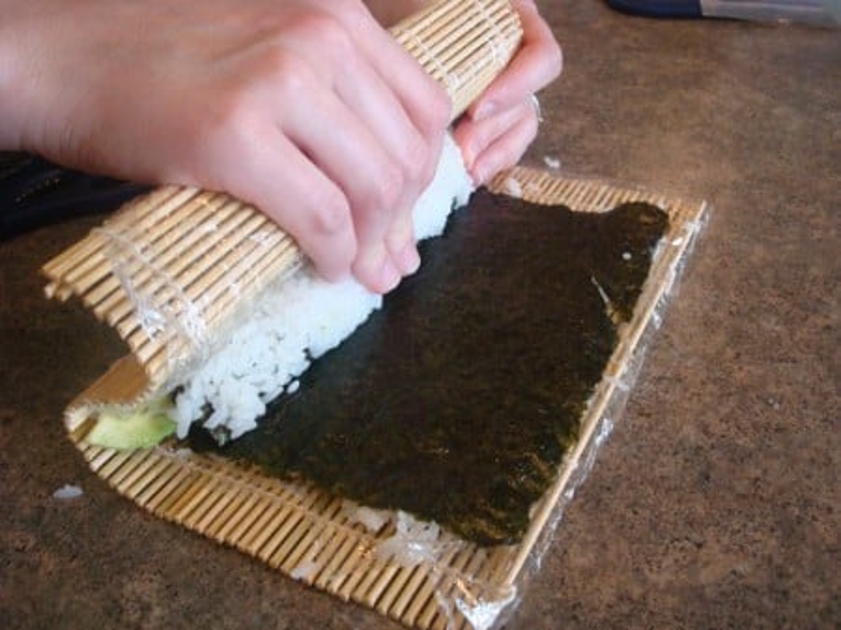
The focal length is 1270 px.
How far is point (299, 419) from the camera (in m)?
0.49
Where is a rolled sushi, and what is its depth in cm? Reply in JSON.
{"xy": [275, 339], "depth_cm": 50.2}
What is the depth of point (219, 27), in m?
0.46
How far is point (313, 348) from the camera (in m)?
0.52
